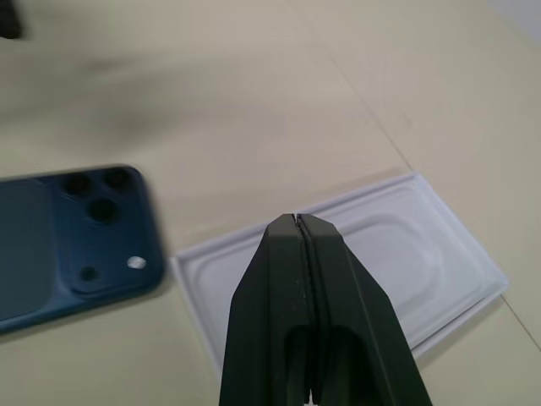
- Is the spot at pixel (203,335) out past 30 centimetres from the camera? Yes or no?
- No.
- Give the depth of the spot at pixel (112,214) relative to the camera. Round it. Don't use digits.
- Seventeen centimetres.
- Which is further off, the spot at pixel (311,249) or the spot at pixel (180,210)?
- The spot at pixel (180,210).
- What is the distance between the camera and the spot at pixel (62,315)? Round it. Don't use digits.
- Fourteen centimetres.
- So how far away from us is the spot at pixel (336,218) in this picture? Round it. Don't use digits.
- Twenty centimetres.
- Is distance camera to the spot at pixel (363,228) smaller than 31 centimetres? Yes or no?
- Yes.
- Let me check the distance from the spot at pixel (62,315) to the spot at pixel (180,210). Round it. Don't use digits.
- Seven centimetres.
